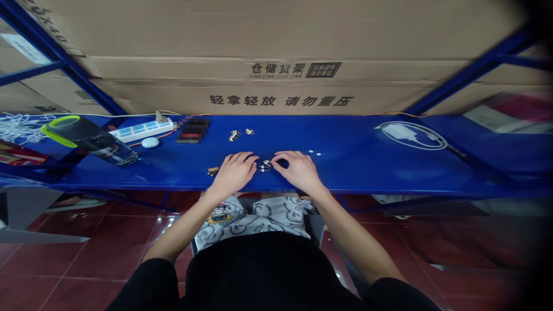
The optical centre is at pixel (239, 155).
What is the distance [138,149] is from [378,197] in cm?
159.9

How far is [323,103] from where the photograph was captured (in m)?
0.492

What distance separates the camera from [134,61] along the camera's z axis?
0.364 m

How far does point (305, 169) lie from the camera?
0.297 metres

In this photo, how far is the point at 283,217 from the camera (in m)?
0.482

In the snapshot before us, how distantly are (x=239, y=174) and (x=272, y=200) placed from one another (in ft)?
1.040

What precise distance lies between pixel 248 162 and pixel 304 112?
1.322 feet

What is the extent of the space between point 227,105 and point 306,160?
382 millimetres

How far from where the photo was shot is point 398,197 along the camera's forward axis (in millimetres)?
961

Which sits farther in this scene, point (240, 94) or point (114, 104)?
point (114, 104)

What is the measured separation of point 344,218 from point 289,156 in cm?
19.8

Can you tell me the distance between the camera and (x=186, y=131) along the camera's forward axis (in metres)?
0.461

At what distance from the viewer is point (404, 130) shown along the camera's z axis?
0.448m

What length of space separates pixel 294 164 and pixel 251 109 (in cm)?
35.0

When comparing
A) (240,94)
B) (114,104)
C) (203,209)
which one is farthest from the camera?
(114,104)

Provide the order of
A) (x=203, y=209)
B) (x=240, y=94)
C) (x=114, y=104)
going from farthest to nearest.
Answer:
(x=114, y=104) > (x=240, y=94) > (x=203, y=209)

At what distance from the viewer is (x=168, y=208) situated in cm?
95.9

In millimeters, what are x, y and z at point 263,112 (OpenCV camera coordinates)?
(97, -229, 544)

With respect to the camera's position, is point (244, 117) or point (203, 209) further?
point (244, 117)

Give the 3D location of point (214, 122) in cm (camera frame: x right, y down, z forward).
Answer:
(-9.6, -17.9, 54.9)

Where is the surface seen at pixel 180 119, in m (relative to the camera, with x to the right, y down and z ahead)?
(-0.233, -0.195, 0.549)

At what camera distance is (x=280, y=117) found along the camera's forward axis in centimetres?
57.9
